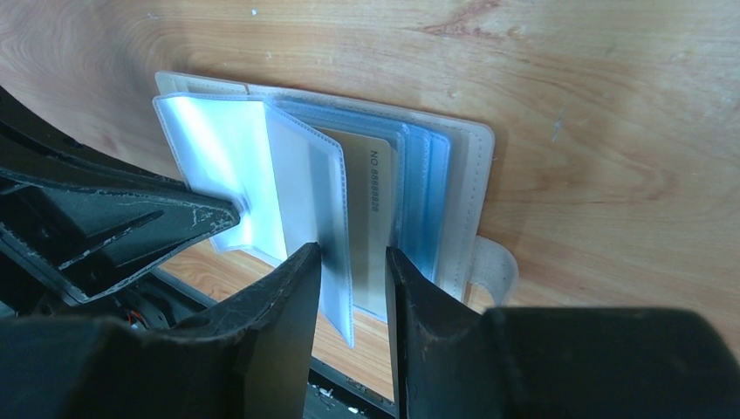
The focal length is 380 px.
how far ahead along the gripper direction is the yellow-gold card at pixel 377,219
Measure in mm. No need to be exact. Approximately 8 mm.
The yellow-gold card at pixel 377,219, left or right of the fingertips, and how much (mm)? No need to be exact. 10 mm right.
